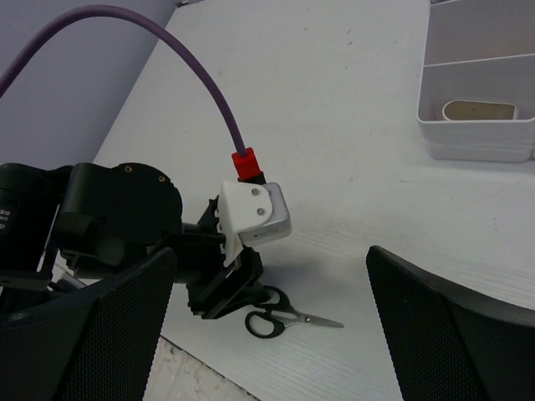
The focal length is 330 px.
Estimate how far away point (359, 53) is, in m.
0.471
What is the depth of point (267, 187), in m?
0.258
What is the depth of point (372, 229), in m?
0.360
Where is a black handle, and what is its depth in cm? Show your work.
Pixel: (279, 327)
Endpoints: (264, 338), (265, 313)
Apparent size = sqrt((265 - 264)**2 + (338 - 313)**2) = 25 px
True size ~ 2.8 cm
Depth = focal length * true size / apparent size = 330 * 2.8 / 25 = 37.0 cm
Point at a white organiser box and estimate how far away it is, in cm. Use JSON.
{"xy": [480, 48], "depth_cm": 31.6}
